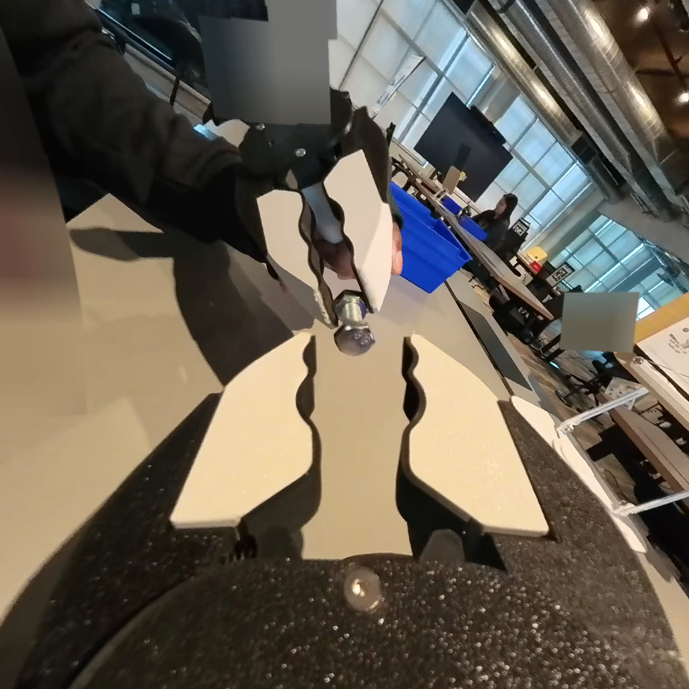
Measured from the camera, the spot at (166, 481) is 2.7 in away.
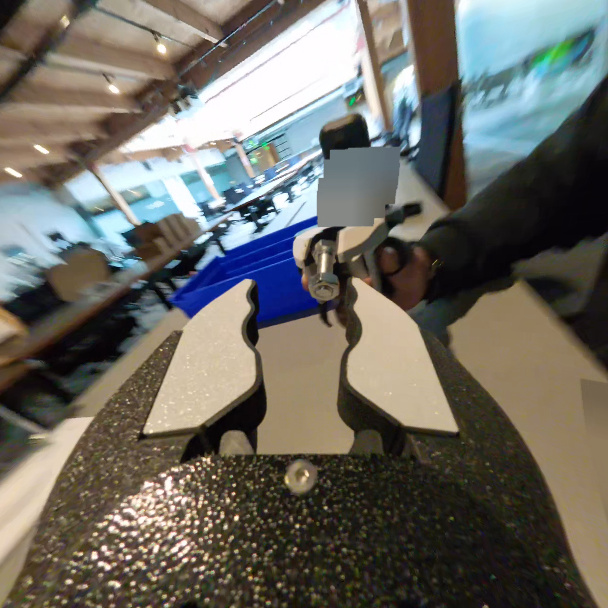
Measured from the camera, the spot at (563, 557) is 1.7 in away.
